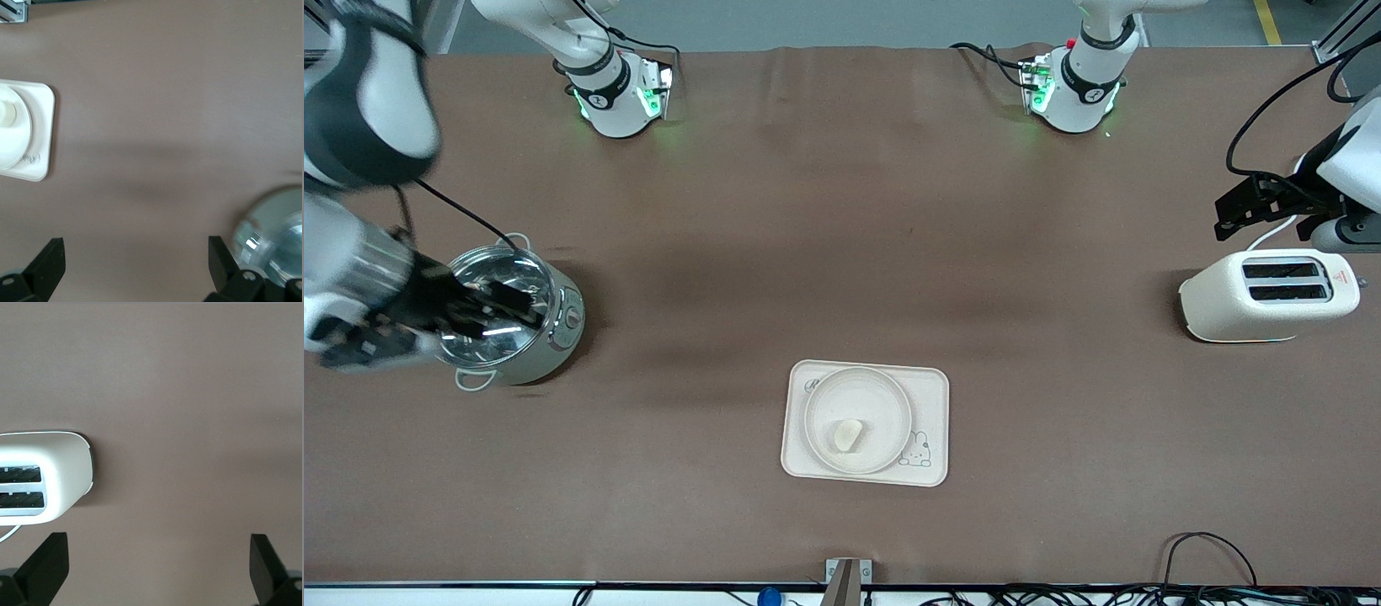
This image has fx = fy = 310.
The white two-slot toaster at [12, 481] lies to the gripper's left.
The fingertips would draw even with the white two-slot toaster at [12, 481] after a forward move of 33.7 cm.
